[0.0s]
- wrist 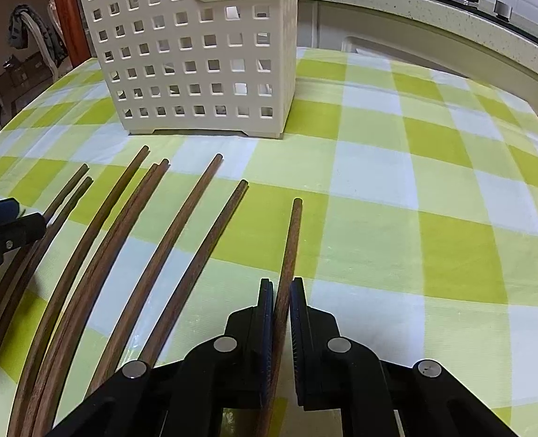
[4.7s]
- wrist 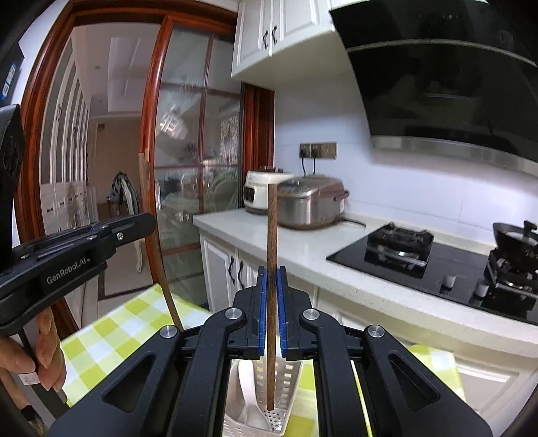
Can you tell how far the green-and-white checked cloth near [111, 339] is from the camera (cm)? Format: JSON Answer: {"value_cm": 30.3}
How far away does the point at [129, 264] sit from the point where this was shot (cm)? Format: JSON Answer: {"value_cm": 217.2}
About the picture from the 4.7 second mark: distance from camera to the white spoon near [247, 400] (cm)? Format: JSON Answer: {"value_cm": 17.2}
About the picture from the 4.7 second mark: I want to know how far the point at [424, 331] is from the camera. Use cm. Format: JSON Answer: {"value_cm": 30.4}
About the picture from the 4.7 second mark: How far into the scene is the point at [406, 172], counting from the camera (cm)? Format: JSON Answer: {"value_cm": 77.4}
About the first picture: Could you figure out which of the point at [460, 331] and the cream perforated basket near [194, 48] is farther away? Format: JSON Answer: {"value": "cream perforated basket near [194, 48]"}
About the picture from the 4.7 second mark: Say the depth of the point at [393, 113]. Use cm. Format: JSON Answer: {"value_cm": 62.8}
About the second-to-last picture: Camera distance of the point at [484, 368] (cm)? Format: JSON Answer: {"value_cm": 9.7}
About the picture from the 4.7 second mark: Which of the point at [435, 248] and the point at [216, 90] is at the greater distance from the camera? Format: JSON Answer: {"value": "point at [216, 90]"}
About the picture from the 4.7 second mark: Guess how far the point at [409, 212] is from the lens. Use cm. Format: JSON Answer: {"value_cm": 79.7}
